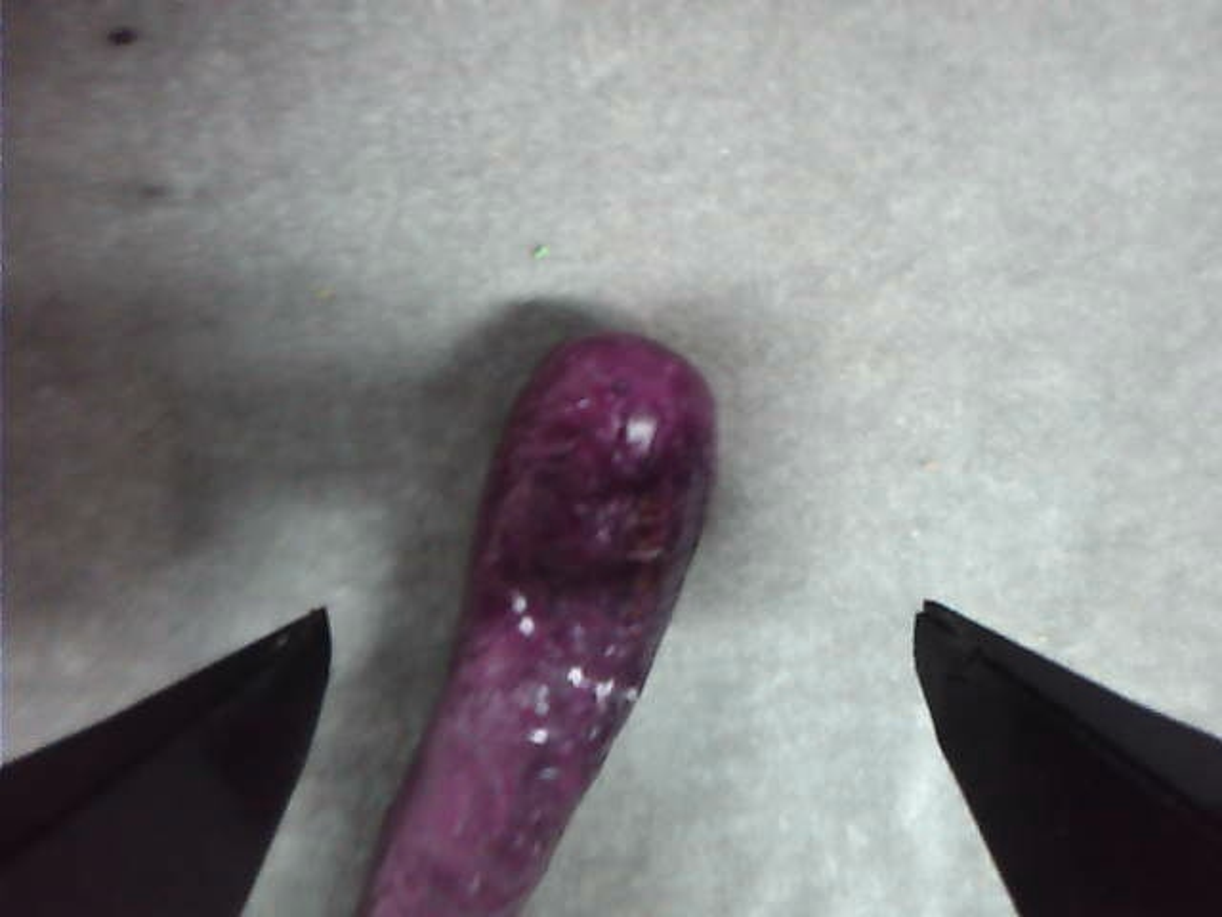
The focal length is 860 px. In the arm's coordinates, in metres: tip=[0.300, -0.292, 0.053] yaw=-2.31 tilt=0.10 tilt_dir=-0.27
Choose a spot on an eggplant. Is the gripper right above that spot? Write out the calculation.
Eggplant: at (573, 631)
Where the gripper would land: (628, 600)
Gap right in the image ≈ -0.009 m
Gap up in the image ≈ -0.006 m
Image right, in the arm's axes = (cos(yaw), sin(yaw)) = (cos(-2.31), sin(-2.31)) = (-0.674, -0.739)
Image up, in the arm's axes = (-sin(yaw), cos(yaw)) = (0.739, -0.674)
Move = gap right * image right + gap up * image up = -0.009 * (-0.674, -0.739) + (-0.006) * (0.739, -0.674) = (0.002, 0.011) m
Target = tip + move = (0.300, -0.292) + (0.002, 0.011) = (0.302, -0.281) m
Distance to move = sqrt(0.002^2 + 0.011^2) = 0.011 m
Lined up (within 0.02 m)? 0.011 < 0.02, so yes
